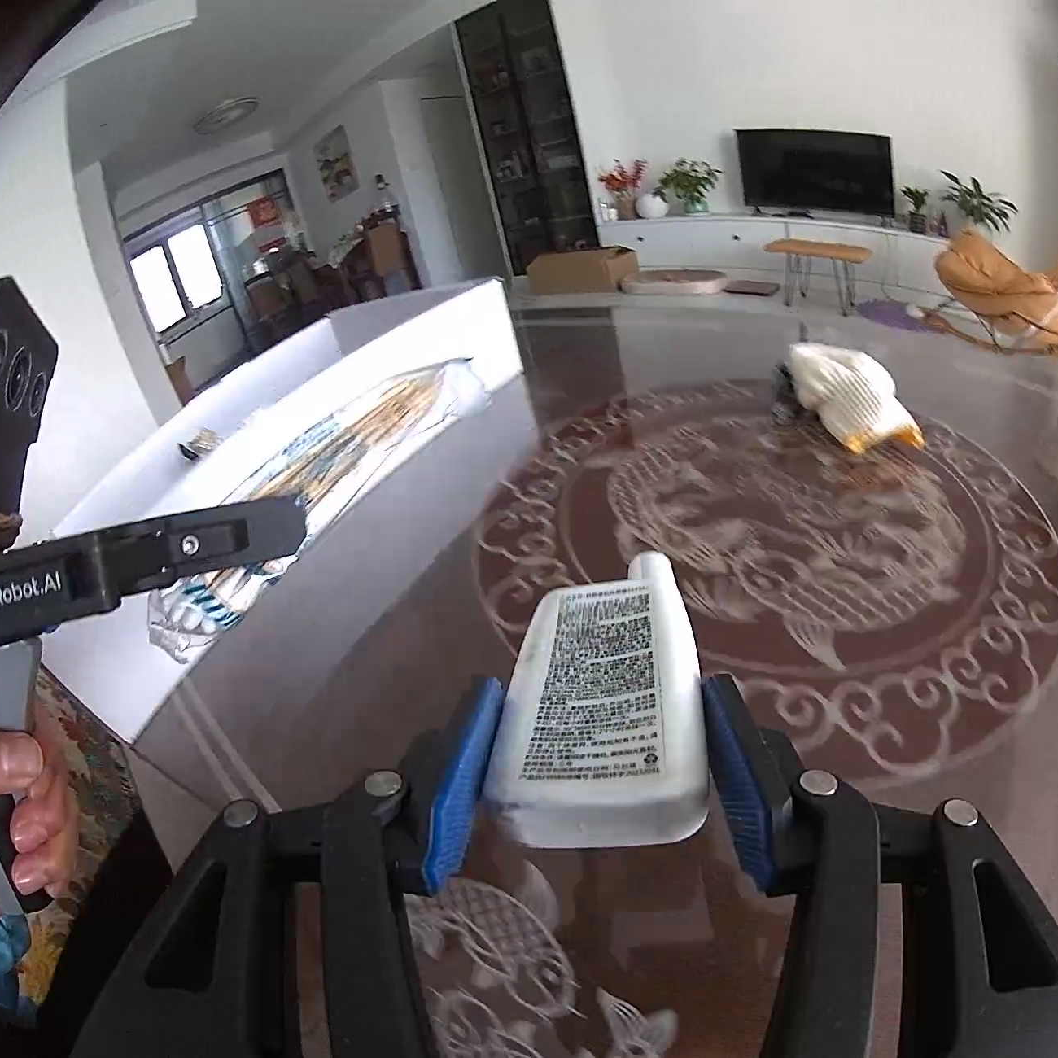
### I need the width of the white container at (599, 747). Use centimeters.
I'd say 4.6 centimeters.

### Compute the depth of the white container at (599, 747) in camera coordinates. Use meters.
I'd say 0.101 meters.

